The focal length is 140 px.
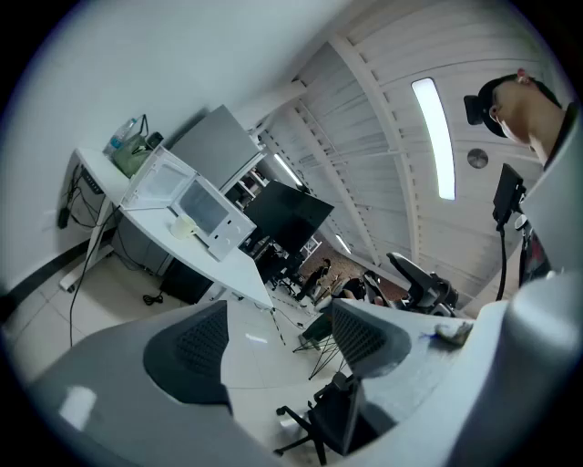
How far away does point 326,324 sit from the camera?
1.991 metres

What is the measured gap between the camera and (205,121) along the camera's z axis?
29.70 inches

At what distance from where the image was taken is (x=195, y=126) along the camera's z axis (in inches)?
28.79

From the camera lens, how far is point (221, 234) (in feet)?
2.140

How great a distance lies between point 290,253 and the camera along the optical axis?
1.496 metres

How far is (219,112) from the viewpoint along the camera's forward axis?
77.9 centimetres

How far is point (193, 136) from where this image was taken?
2.480 ft

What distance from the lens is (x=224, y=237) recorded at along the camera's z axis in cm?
65.0

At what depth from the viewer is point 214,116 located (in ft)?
2.528
